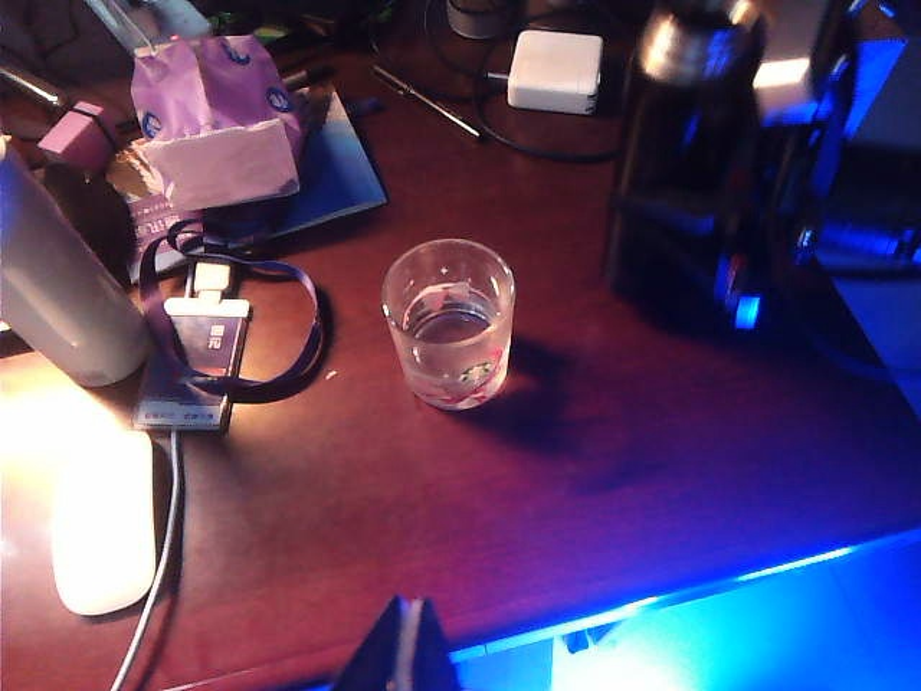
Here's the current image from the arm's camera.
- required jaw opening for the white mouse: 6.3 cm
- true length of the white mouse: 10.8 cm
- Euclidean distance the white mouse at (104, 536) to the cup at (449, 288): 25.9 cm
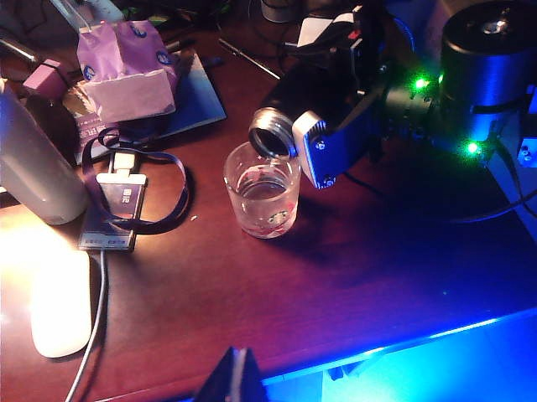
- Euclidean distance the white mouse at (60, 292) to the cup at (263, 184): 24.6 cm
